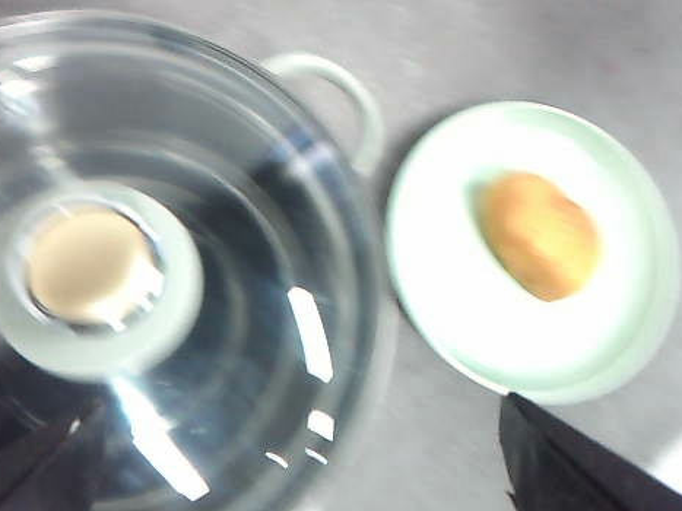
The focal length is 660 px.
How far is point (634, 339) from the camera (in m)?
0.466
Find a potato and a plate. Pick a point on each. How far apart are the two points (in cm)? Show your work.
Potato: pixel (538, 234), depth ≈ 42.5 cm
Plate: pixel (440, 272), depth ≈ 45.1 cm
Offset across the image ≈ 6.3 cm
Depth offset = 45.1 − 42.5 = 2.6 cm
Total distance = √(offset across the image² + depth offset²) = √(6.3² + 2.6²) = 6.8 cm
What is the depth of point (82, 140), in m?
0.347
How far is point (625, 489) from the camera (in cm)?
9.0
